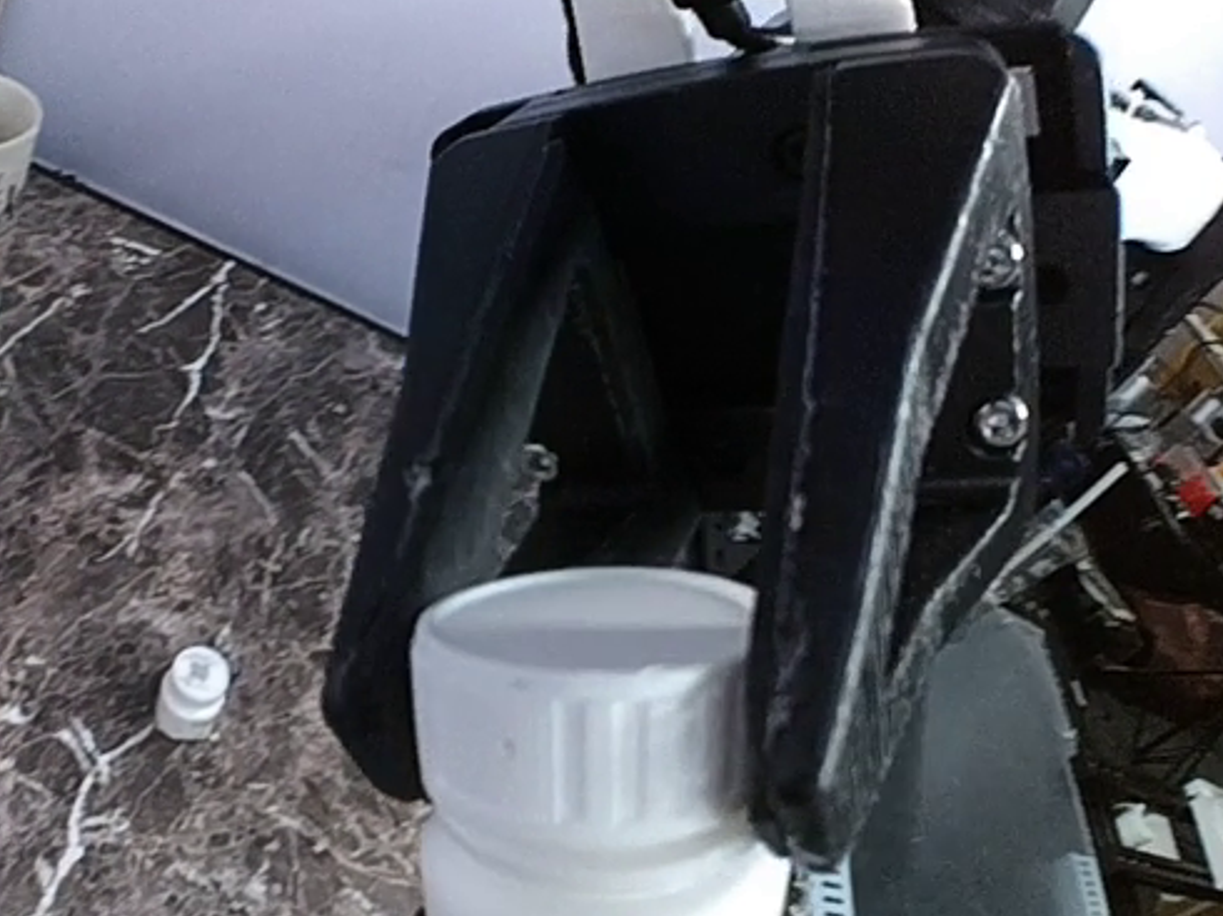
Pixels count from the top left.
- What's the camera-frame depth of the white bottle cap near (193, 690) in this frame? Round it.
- 0.33 metres
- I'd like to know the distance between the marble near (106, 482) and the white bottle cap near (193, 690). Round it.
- 0.16 metres
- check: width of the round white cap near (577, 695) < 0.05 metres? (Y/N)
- Y
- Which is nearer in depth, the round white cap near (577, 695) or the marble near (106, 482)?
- the round white cap
